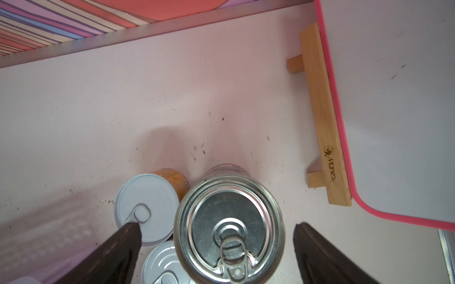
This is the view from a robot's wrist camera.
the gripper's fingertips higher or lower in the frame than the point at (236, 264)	higher
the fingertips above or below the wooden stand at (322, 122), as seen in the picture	below
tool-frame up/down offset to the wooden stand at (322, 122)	0.026 m up
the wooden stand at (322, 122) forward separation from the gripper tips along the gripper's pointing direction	0.106 m
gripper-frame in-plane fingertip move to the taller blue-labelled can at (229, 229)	0.007 m right, 0.027 m down
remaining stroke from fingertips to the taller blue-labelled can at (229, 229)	0.022 m
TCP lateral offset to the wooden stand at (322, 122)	0.114 m right
